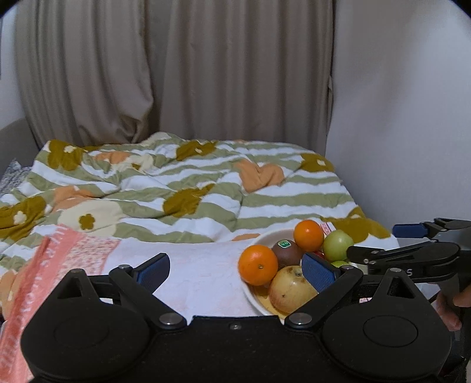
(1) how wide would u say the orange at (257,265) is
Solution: 5.7 cm
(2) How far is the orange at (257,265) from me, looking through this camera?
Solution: 29.2 cm
